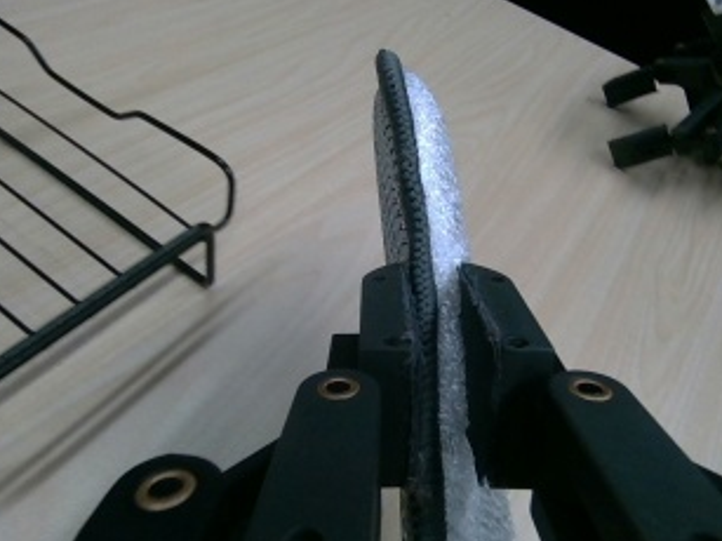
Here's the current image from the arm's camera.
- the insole near (419, 177) z-depth (cm): 12.4
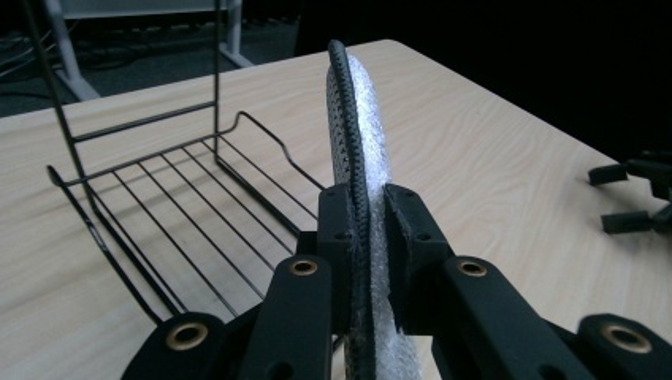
- the rack near (189, 190) z-depth (cm): 28.6
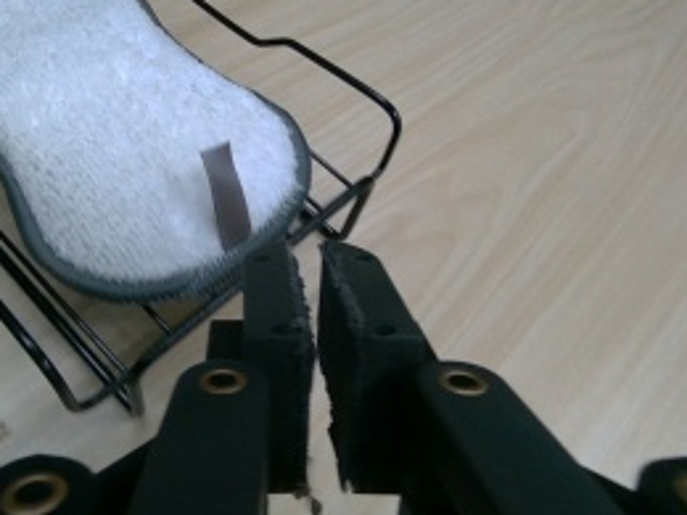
- point (643, 225) z-depth (cm): 29.6
